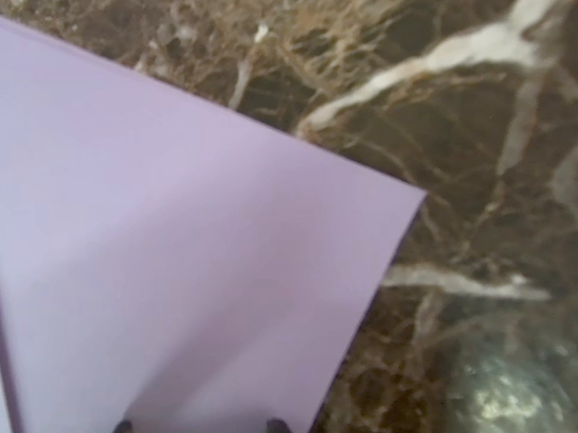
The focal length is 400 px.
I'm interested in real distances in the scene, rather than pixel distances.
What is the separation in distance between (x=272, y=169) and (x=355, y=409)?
5.5 cm

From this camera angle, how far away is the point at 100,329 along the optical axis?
9.7 cm

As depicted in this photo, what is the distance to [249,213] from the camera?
0.315ft

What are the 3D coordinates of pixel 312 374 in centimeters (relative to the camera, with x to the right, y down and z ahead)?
(0.4, 3.5, 9.7)

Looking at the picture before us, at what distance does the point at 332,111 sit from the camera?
3.75 inches

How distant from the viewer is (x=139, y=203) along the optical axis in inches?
3.80

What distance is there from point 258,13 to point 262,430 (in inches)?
3.70

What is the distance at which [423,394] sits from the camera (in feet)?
0.313

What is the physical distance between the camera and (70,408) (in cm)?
9.8

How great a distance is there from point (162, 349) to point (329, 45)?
3.12 inches

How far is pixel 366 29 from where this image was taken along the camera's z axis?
9.4 cm

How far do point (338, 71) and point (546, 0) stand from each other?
0.126ft

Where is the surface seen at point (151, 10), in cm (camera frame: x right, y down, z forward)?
(-3.6, -5.1, 9.9)

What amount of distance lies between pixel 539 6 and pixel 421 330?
64 mm

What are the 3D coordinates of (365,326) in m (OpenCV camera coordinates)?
(0.016, 0.023, 0.096)

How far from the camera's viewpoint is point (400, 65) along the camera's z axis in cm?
9.3

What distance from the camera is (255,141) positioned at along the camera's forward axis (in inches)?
3.79

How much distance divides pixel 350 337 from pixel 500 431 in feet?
0.107
